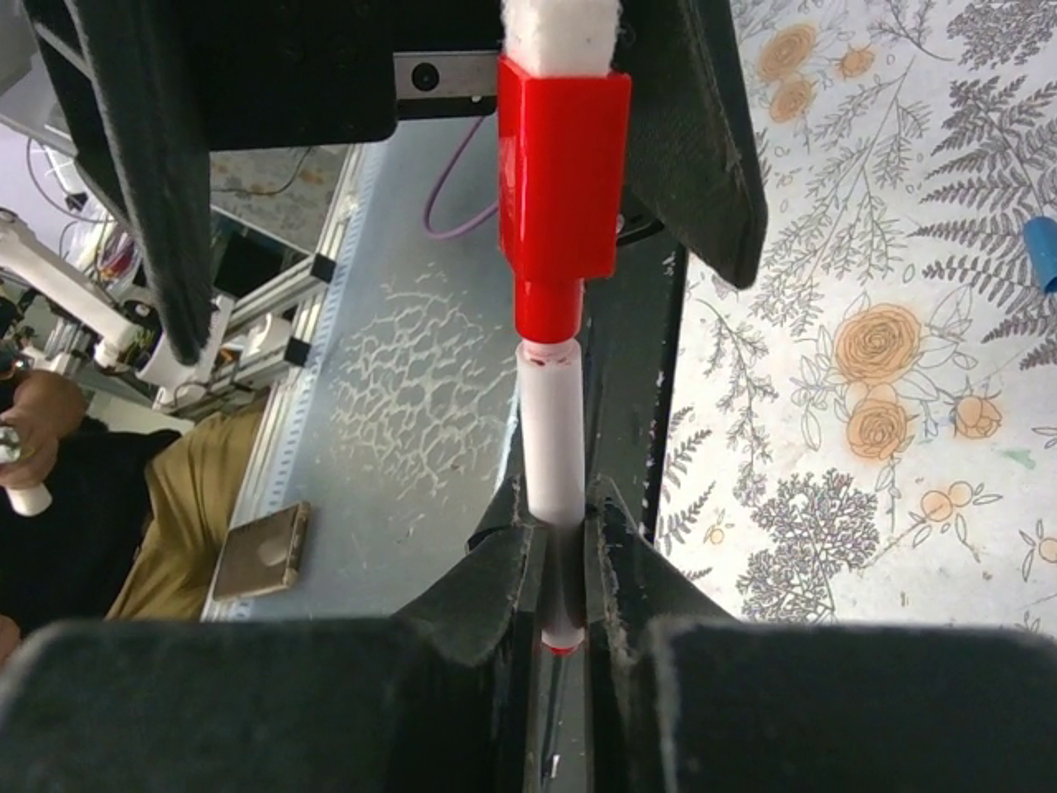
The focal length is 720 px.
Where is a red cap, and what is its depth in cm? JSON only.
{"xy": [562, 114], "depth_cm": 7.8}
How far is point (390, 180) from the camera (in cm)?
80.4
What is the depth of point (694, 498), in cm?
36.5
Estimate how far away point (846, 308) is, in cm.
34.1
